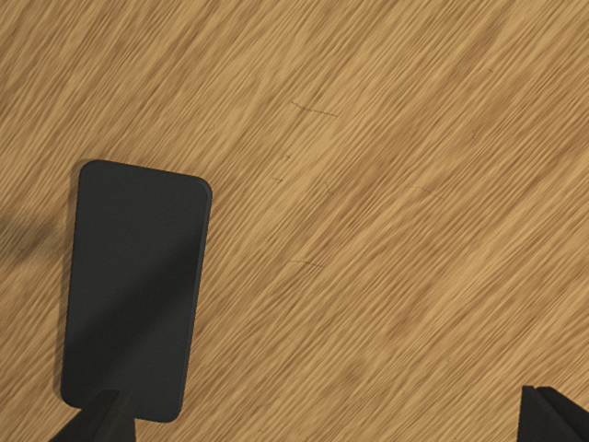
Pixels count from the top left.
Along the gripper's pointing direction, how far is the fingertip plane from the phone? 164 mm
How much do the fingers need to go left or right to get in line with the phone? left: 90 mm
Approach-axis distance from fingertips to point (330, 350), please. 167 mm
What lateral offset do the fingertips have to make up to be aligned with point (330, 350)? right: 16 mm
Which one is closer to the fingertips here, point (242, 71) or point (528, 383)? point (242, 71)
